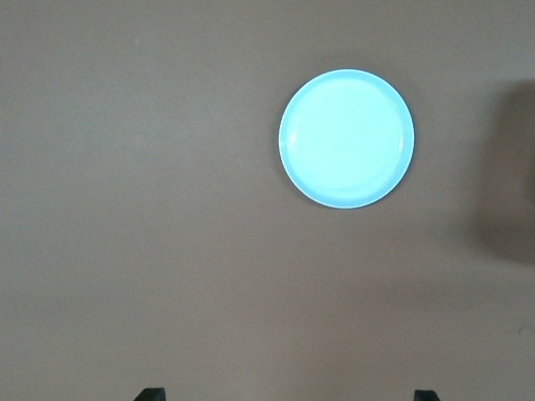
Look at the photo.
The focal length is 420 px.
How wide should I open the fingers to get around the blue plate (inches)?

7.3 inches

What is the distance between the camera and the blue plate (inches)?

23.0 inches

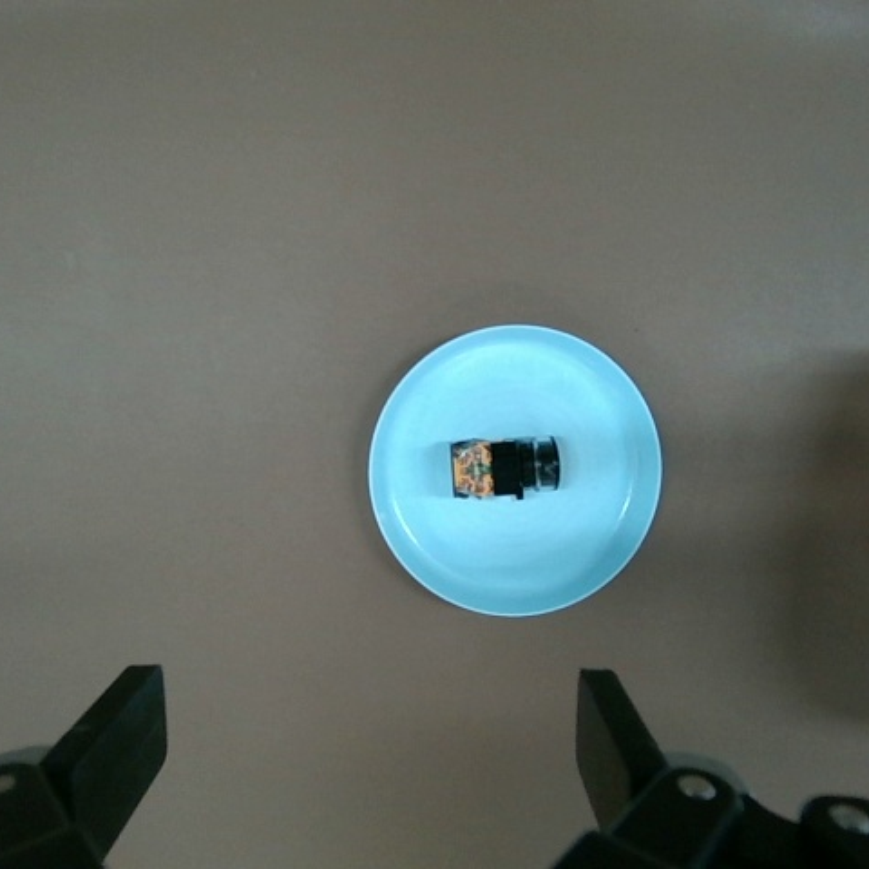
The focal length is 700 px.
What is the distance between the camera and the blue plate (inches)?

18.3 inches

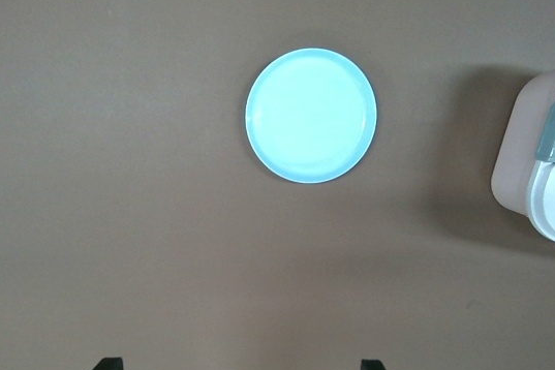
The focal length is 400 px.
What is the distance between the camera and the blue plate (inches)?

22.8 inches

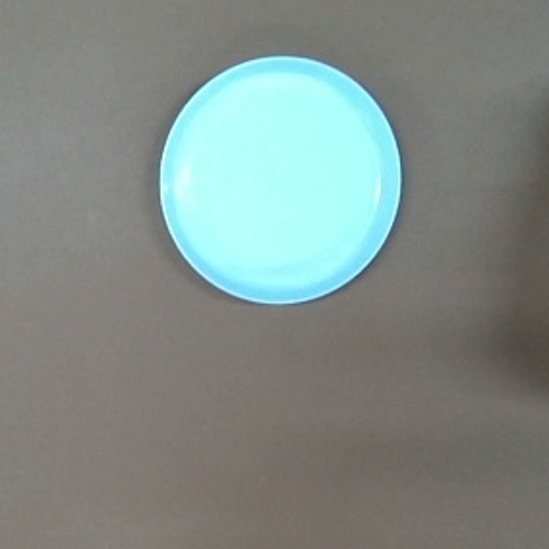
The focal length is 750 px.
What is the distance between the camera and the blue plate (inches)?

23.1 inches

